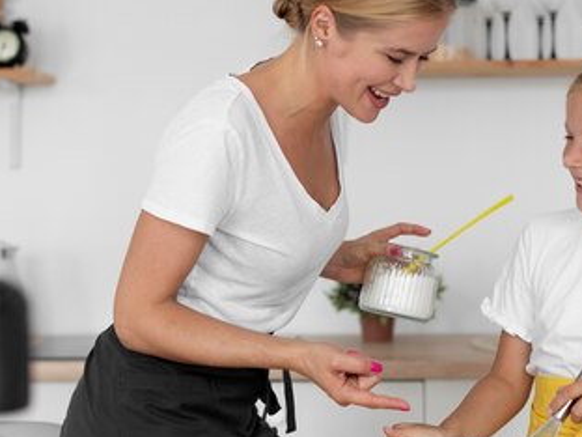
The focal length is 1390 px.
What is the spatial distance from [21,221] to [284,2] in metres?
1.77

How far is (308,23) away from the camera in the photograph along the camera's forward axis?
6.29ft

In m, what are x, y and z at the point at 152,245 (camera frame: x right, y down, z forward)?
(-0.18, 0.03, 1.76)

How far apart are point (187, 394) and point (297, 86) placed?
0.45m

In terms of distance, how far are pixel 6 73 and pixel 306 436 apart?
44.9 inches

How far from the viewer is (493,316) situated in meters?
2.14

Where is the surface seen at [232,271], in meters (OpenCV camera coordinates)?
(-0.08, 0.07, 1.94)

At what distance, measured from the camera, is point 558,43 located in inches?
137

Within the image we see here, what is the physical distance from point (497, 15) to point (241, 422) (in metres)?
1.71

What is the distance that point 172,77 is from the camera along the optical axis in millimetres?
3587

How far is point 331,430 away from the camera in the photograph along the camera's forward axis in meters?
3.08

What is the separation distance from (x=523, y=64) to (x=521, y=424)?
85 cm

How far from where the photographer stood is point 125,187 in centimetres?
359

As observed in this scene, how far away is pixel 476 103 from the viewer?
3539 mm

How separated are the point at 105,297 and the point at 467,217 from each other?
952 millimetres

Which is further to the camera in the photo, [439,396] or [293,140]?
[439,396]

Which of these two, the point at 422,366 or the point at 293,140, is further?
the point at 422,366

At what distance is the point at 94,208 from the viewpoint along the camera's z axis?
3.60 metres

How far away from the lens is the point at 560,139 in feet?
11.5

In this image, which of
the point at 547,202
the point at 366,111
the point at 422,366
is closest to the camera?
the point at 366,111

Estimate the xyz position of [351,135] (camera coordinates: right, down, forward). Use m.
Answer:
(0.15, -0.21, 3.54)

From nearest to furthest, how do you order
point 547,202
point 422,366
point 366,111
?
1. point 366,111
2. point 422,366
3. point 547,202

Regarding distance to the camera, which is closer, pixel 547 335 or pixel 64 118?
pixel 547 335
